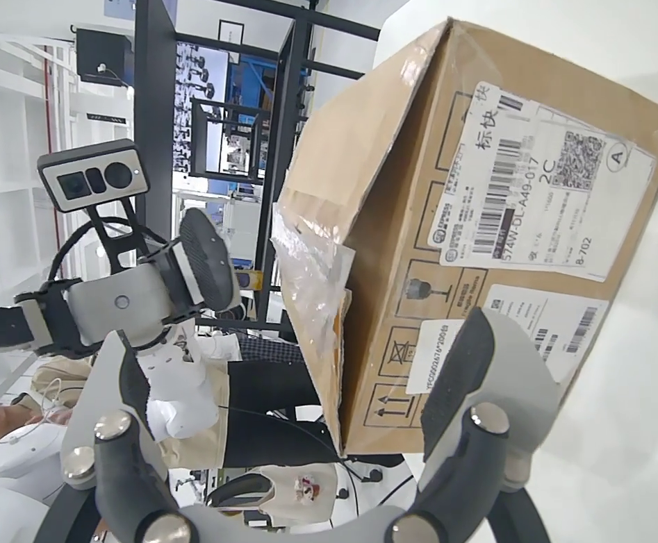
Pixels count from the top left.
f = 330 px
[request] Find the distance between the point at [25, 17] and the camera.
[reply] approximately 2536 millimeters
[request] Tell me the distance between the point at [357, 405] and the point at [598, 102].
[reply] approximately 210 millimeters
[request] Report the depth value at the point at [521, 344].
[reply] approximately 86 millimeters
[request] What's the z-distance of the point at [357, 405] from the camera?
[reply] approximately 201 millimeters
